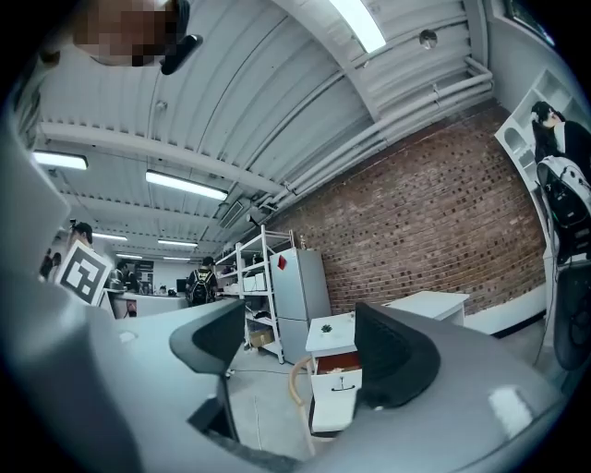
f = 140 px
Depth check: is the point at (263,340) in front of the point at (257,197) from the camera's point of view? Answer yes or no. yes
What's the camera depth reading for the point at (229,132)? 4.5 feet
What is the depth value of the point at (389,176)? 4.7 feet
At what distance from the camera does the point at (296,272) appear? 5.0 feet
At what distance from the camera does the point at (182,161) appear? 4.4 feet
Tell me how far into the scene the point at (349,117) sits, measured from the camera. 4.5 feet
